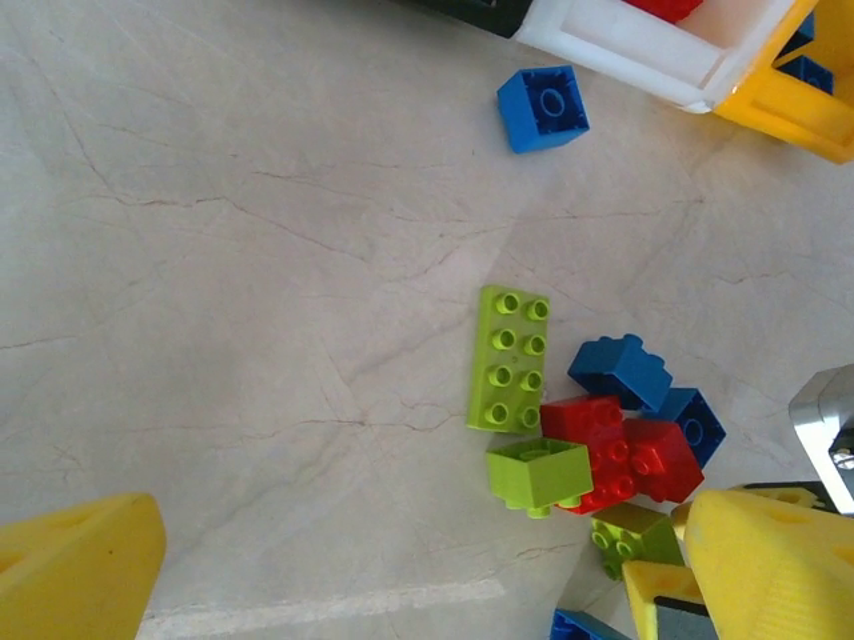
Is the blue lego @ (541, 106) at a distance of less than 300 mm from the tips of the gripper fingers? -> Yes
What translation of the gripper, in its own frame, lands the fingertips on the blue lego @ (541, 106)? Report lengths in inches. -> 2.2 in right, then 2.2 in up, then 7.4 in forward
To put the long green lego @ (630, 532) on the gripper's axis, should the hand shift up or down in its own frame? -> Down
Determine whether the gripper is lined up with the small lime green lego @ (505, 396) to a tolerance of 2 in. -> No
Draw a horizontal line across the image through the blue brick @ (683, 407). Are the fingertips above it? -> No
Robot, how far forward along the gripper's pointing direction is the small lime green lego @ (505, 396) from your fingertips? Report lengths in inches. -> Approximately 4.8 in
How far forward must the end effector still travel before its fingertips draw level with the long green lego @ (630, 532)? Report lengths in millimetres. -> Approximately 96 mm
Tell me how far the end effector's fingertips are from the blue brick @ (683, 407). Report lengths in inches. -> Approximately 8.0 in
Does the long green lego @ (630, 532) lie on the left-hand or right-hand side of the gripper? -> Right
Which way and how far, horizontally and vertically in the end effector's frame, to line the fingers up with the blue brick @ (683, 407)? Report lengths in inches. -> 5.0 in right, then 3.0 in down
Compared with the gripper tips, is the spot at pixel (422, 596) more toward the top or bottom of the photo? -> Bottom
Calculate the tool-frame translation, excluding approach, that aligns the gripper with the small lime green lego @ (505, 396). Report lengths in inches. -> 1.5 in right, then 2.2 in down
